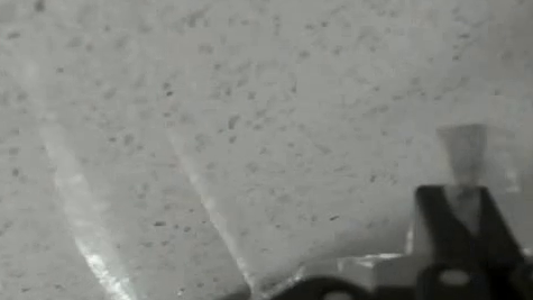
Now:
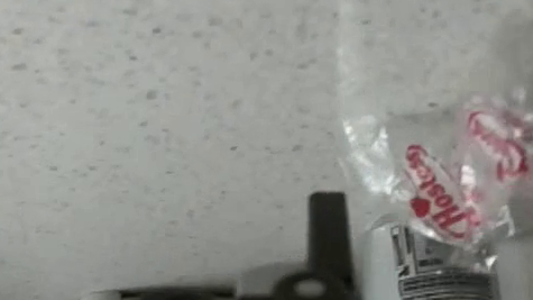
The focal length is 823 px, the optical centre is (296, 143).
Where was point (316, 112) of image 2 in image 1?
[43, 274]
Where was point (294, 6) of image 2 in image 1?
out of view
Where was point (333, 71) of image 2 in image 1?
[46, 229]
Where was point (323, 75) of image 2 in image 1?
[36, 238]
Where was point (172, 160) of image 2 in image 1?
out of view
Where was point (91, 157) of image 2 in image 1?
out of view
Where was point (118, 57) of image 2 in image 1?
out of view
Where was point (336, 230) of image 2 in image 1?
on the gripper
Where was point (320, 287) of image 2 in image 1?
on the gripper
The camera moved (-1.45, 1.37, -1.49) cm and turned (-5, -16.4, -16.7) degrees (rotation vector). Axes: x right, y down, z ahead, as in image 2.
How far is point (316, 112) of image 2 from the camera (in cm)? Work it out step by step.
In image 1: (43, 274)
Lens distortion: small
With the camera's turn undone = (43, 274) rotated by (5, 16.4, 16.7) degrees = (269, 157)
Shift in x = 269 - 316 = -47 px
Pixels from centre = 269 - 296 = -27 px
Depth = (focal length * move right - pixels from centre * move ahead) / shift = (823 * (-1.45) - (-27) * (-1.49)) / (-47) = (-1193.35 - 40.23) / (-47) = -1233.58 / (-47) = 26.2 cm
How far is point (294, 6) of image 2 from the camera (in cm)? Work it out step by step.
In image 1: out of view, so can't triangulate
Depth ~ 20.7 cm
